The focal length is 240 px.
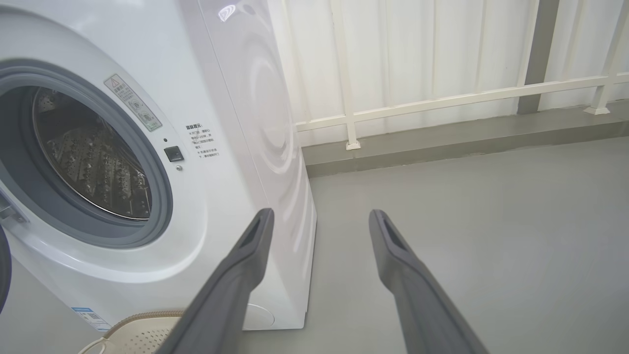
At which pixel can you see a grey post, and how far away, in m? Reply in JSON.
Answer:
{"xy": [538, 54], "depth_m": 0.974}

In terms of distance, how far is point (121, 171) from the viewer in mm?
673

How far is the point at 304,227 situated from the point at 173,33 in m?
0.510

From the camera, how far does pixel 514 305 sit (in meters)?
0.509

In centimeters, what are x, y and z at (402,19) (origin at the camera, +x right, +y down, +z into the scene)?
(37.5, -74.0, 99.9)

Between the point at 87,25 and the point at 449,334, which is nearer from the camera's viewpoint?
the point at 449,334

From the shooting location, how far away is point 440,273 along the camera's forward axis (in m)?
0.616

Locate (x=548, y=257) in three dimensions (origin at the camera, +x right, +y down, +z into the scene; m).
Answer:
(0.589, 0.154, 0.582)

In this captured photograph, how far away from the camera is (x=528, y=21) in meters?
0.930

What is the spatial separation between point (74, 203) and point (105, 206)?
0.182 ft

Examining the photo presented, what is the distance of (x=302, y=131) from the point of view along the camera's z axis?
1298 mm

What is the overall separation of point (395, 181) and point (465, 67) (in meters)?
0.604

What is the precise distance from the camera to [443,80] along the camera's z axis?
1.087 m

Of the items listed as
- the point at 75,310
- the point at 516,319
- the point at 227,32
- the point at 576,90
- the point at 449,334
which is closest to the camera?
the point at 449,334

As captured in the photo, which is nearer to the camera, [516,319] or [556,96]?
[516,319]

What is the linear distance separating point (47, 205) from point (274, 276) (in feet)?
1.495

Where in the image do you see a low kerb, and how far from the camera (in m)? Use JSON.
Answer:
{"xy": [442, 140], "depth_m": 1.120}

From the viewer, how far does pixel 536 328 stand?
0.462 metres

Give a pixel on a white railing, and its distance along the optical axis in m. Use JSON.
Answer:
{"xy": [442, 101], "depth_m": 1.109}

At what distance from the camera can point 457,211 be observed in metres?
0.797
